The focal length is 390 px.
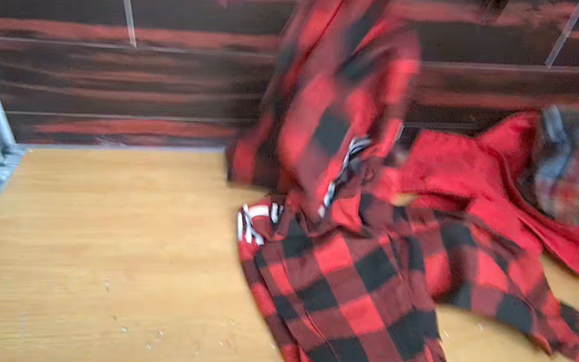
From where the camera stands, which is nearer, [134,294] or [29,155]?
[134,294]

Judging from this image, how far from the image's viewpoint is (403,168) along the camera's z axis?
2.055 feet

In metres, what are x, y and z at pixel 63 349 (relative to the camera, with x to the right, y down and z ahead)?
(-0.223, 0.154, 0.367)

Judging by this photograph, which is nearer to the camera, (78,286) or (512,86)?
(78,286)

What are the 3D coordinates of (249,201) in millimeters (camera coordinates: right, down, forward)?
(-60, 28, 560)

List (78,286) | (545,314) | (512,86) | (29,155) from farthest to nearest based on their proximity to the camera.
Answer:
(512,86)
(29,155)
(545,314)
(78,286)

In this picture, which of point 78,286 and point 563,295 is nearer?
point 78,286

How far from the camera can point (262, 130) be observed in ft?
1.757

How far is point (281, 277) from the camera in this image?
44.7 cm

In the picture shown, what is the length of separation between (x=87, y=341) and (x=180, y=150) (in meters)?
0.320

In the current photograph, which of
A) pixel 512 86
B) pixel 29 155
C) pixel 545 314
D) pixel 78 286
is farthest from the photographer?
pixel 512 86

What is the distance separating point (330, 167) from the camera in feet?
1.437

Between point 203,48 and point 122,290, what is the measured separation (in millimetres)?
326

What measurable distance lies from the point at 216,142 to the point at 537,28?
1.742ft

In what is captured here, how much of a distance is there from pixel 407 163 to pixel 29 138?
606mm

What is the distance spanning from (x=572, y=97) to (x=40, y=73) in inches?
34.38

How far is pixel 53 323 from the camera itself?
38.5 cm

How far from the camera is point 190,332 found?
0.401 meters

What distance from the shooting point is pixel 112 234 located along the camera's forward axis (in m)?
0.479

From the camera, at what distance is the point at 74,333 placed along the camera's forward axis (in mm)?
380

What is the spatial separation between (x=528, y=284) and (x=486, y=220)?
0.273ft

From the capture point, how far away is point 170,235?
49.3 centimetres

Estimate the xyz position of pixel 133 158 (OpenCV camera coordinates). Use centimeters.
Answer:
(-24.6, -3.3, 59.3)
